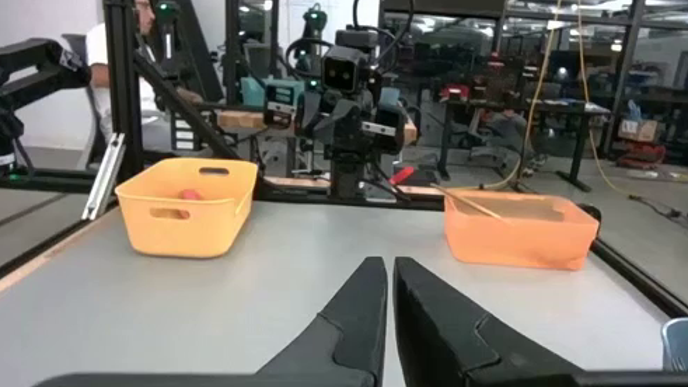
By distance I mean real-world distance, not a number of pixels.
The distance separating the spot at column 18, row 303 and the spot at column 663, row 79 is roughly 4.58 m.
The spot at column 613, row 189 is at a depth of 3.33 m.
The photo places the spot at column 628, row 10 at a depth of 3.50 m.
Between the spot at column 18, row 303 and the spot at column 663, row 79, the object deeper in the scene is the spot at column 663, row 79.
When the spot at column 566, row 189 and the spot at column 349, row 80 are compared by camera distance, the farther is the spot at column 566, row 189.
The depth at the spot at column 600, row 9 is 3.49 m.
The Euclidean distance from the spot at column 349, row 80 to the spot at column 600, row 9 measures 3.79 m.
